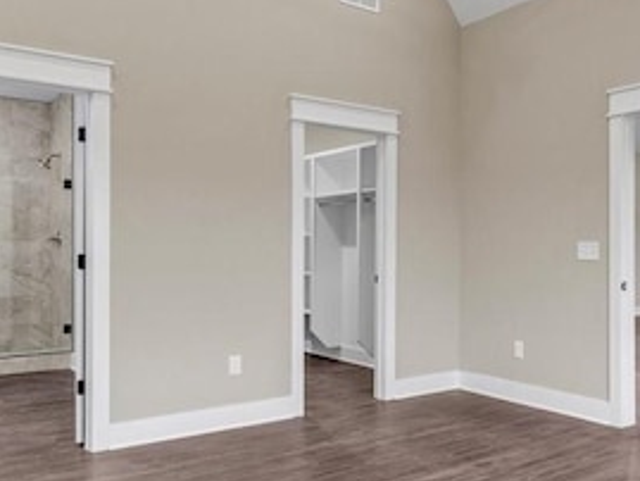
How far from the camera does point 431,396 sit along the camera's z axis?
5196mm

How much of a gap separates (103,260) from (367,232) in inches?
113

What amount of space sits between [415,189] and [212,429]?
231 centimetres

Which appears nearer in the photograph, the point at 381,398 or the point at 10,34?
the point at 10,34

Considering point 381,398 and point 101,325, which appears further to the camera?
point 381,398

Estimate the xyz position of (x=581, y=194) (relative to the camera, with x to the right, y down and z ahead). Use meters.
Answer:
(1.82, -0.32, 4.51)

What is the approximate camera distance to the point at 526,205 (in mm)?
4927

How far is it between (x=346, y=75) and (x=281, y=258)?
1401mm

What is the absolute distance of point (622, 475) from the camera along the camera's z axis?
3.28 m

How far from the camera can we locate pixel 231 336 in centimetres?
449

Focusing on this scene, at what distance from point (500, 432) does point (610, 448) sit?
26.8 inches

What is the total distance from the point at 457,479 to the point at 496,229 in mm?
2376

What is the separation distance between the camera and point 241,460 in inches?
148

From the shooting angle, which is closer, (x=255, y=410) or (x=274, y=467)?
(x=274, y=467)

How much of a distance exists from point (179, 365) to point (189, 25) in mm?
2079

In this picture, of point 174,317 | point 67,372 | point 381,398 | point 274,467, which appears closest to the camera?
point 274,467

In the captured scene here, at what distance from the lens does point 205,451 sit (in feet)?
13.1

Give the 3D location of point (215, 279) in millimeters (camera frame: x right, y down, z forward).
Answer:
(-625, 255, 4430)

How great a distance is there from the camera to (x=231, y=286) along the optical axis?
4482 millimetres

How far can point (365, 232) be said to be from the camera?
6.39 m

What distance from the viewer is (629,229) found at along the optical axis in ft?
13.9

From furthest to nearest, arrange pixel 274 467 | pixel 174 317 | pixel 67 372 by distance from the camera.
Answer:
pixel 67 372 > pixel 174 317 > pixel 274 467

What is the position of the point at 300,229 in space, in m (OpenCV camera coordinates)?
(-0.10, -0.07, 4.78)
